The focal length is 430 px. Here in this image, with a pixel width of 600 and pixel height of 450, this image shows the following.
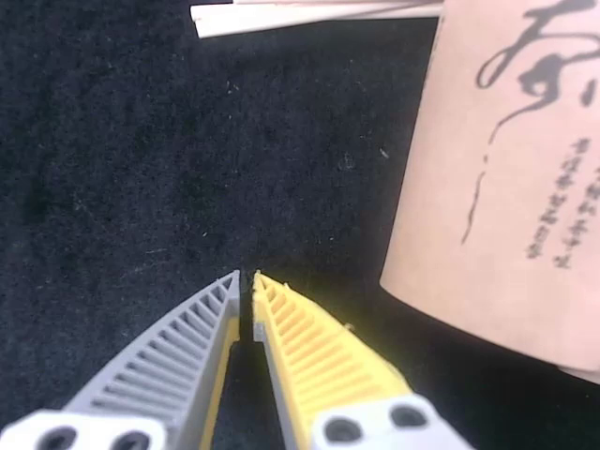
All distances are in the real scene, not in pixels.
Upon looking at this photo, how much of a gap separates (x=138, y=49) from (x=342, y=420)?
124mm

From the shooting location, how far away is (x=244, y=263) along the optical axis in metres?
0.136

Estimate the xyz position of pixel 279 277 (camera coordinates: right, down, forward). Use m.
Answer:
(-0.003, 0.018, 0.136)

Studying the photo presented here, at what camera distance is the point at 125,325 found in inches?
5.29

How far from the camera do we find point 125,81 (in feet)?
0.451

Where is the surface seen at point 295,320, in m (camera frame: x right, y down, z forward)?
(0.002, 0.026, 0.110)

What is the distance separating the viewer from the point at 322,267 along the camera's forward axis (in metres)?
0.137

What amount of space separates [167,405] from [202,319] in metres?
0.031

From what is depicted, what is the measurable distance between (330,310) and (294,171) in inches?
1.82

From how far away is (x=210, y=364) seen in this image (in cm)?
9.5

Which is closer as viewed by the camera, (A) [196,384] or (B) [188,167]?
(A) [196,384]

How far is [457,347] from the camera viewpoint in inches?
5.37

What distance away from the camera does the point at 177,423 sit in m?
0.077

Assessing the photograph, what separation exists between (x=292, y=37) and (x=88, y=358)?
4.77 inches

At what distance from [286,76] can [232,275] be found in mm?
66

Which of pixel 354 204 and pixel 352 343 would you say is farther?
pixel 354 204

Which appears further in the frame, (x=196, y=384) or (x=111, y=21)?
(x=111, y=21)

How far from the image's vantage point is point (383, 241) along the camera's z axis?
13.8cm

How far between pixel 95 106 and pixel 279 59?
6.1 cm

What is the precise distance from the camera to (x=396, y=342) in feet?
0.447

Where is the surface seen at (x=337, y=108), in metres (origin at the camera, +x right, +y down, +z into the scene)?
(0.016, -0.036, 0.140)
